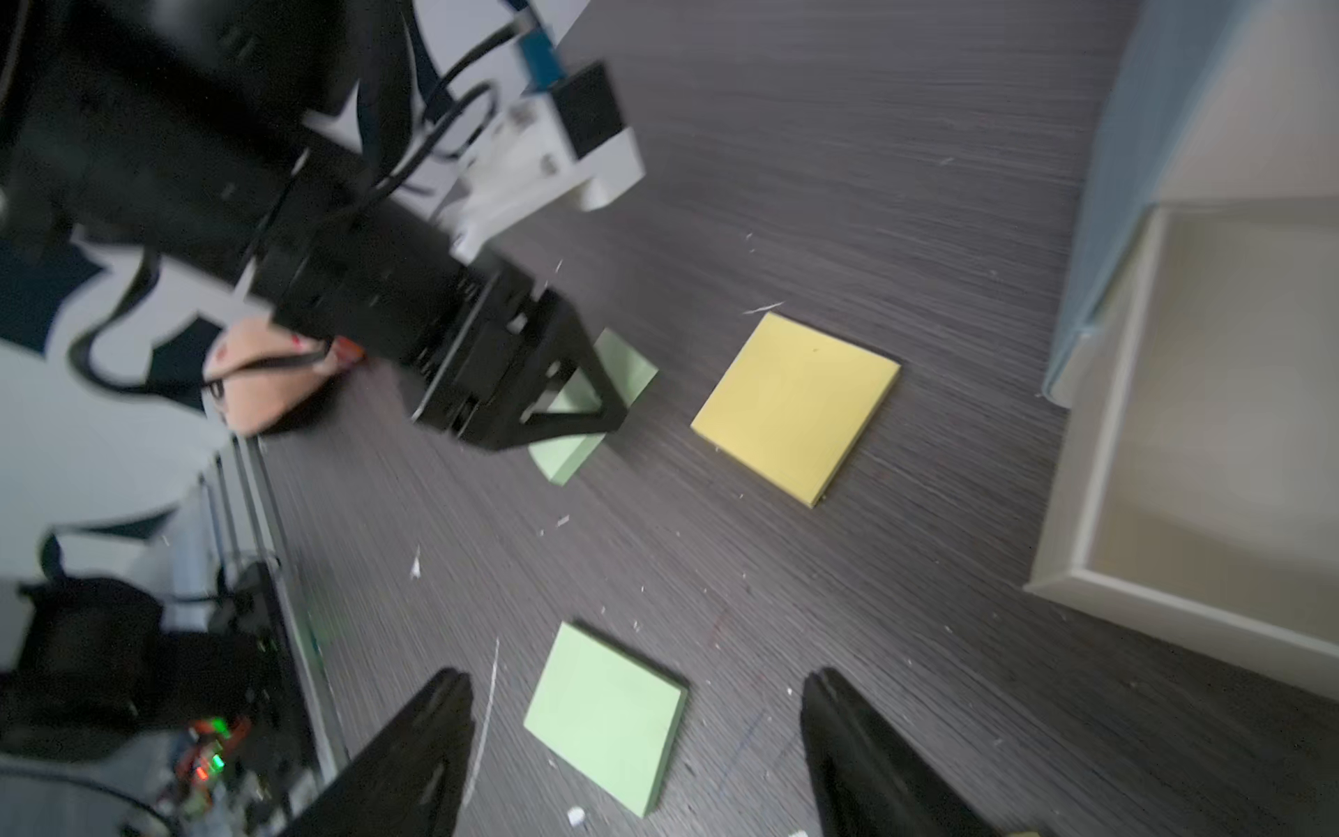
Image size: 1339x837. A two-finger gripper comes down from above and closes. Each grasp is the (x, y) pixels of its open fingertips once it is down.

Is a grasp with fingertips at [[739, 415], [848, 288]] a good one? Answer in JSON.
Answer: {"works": false, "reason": "finger_hits_object"}

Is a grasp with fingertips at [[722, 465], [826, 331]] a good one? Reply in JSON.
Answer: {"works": true}

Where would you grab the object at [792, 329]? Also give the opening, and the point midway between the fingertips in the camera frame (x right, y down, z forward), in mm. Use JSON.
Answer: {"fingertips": [[739, 476], [827, 331]], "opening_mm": 89, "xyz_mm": [75, -10, 253]}

